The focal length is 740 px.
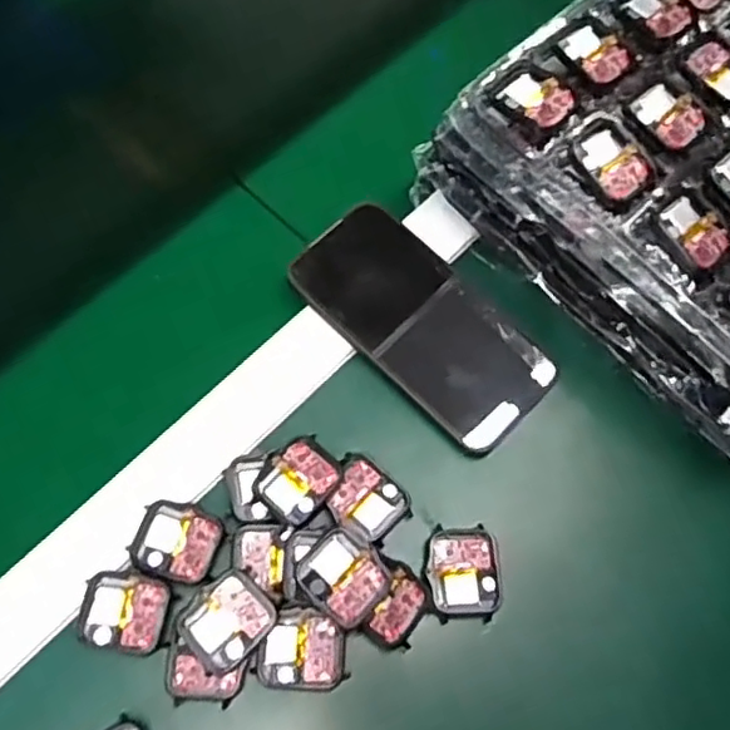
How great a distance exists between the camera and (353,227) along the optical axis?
0.46m

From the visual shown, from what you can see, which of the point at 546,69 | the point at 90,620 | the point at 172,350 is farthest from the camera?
the point at 172,350

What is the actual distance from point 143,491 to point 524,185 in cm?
26.4

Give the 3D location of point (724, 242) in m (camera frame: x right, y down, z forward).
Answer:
(0.182, -0.062, 0.377)

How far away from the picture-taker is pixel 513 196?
0.41m

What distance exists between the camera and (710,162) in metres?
0.39

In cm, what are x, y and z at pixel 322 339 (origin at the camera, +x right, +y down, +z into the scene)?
(-2.5, -1.5, 43.9)

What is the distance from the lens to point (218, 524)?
395 mm

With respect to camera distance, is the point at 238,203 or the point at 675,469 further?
the point at 238,203

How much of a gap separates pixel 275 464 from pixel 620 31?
12.33 inches

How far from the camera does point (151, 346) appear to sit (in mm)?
467

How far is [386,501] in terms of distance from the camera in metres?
0.40

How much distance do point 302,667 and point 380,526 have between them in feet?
0.26

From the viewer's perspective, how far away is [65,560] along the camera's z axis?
1.281 ft

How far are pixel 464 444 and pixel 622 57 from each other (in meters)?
0.24

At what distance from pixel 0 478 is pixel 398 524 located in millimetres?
244

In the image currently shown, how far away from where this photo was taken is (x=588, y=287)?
40.6cm

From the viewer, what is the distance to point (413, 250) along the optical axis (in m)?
0.45

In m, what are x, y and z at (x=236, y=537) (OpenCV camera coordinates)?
(-0.068, 0.091, 0.392)

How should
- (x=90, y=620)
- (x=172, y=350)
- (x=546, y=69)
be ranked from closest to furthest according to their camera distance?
(x=90, y=620) → (x=546, y=69) → (x=172, y=350)

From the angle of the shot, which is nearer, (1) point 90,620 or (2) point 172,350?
(1) point 90,620

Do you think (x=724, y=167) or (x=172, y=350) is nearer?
(x=724, y=167)

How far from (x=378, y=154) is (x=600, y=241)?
0.568 ft
